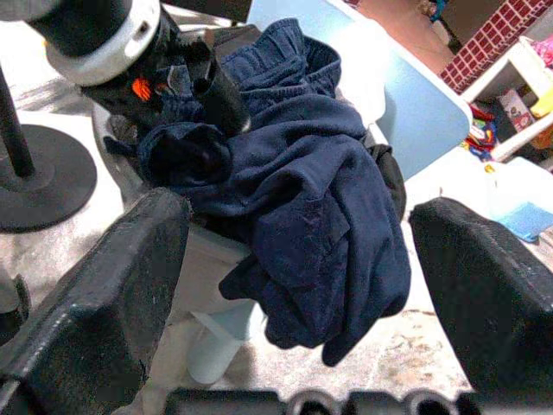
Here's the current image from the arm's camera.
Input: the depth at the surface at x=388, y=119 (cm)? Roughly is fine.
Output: roughly 49 cm
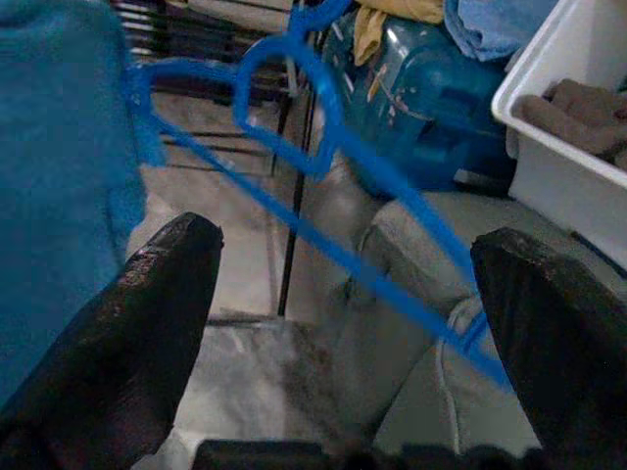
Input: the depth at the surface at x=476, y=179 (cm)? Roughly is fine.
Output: roughly 66 cm
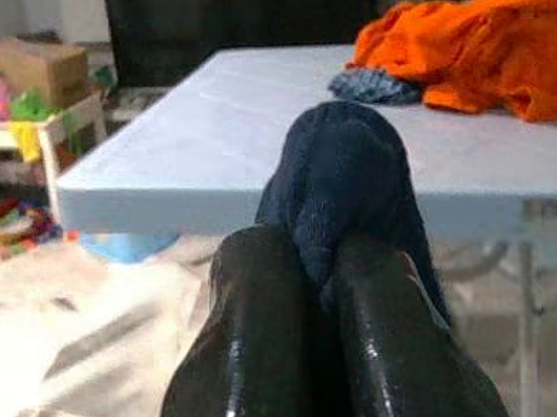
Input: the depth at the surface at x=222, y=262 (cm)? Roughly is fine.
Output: roughly 9 cm
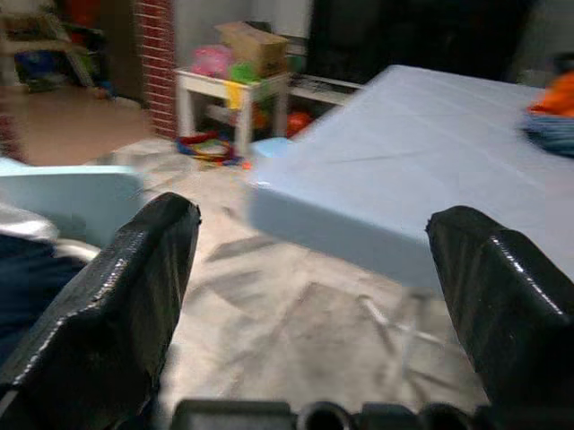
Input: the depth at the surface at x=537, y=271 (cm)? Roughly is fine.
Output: roughly 7 cm
